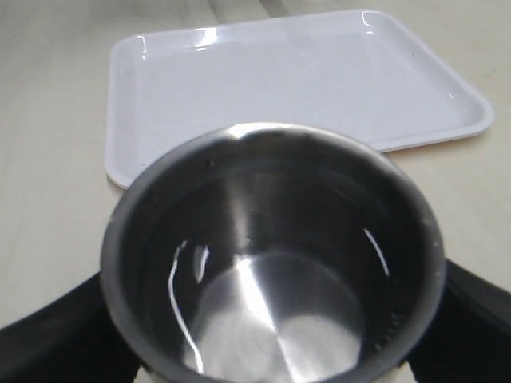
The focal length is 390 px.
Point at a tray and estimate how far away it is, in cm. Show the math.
Pixel: (352, 73)
Edges: (108, 114), (449, 67)
Apparent span = √((449 − 108)² + (114 − 67)²) = 344 px
Actual span ≈ 26.5 cm
Depth = focal length × actual span ÷ apparent span = 390 × 26.5 ÷ 344 = 30.0 cm
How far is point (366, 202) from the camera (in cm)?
10.6
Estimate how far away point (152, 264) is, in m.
0.102
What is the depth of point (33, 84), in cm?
32.2
